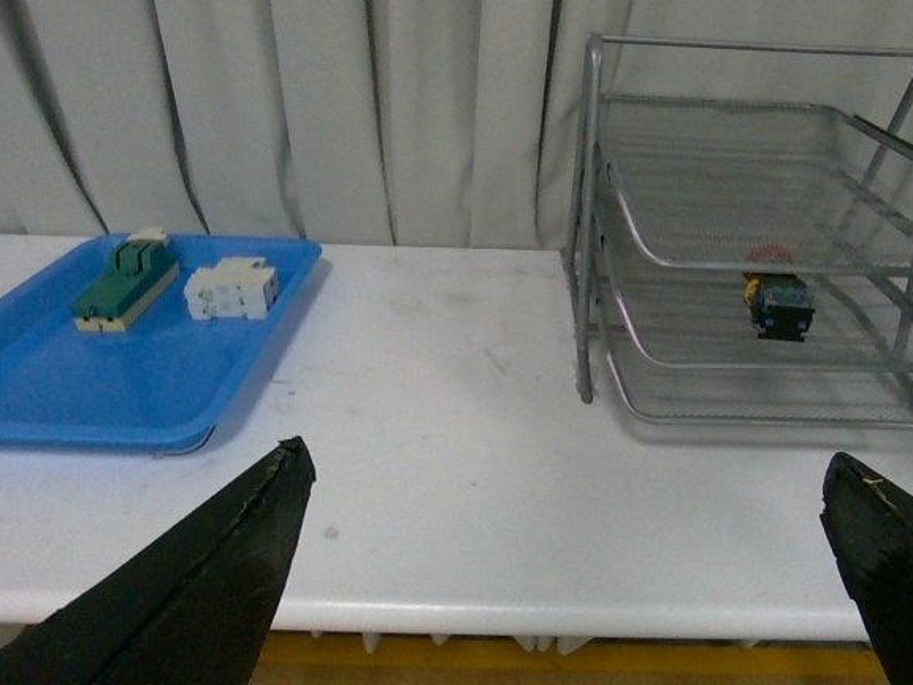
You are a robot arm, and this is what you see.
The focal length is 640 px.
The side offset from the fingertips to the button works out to 8.1in to the right.
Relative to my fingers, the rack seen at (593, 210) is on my right.
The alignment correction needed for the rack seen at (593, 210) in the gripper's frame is 2.6in to the right and 4.3in down.
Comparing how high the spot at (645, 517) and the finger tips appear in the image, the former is lower.
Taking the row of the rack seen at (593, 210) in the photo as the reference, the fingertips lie below it.
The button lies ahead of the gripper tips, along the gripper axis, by 13.8in.
